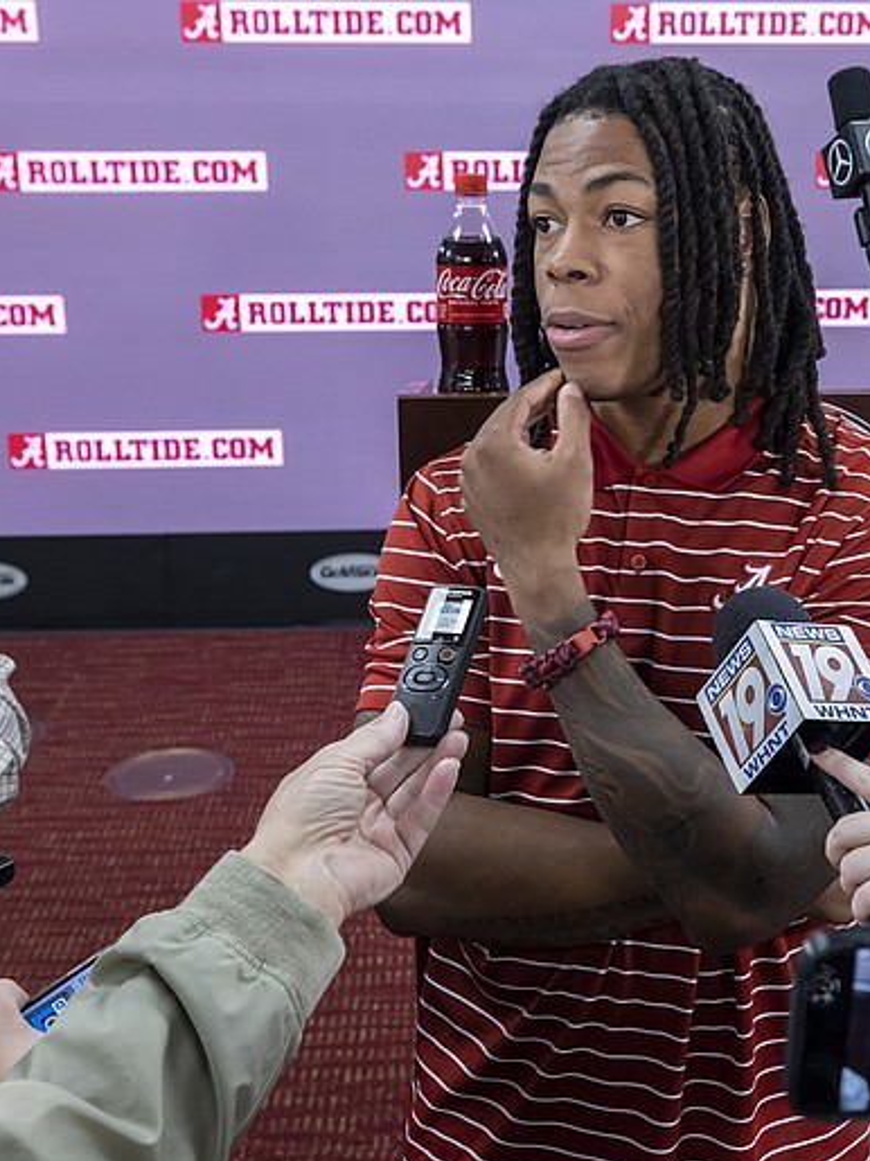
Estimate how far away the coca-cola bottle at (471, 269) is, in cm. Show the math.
Edge pixels: (472, 172), (471, 394)
Physical size ≈ 27.7 cm
Size in the image = √((472 − 471)² + (394 − 172)²) = 222 px
Focal length ≈ 1390 px
Depth = focal length × physical size ÷ size in the image = 1390 × 27.7 ÷ 222 = 173.4 cm
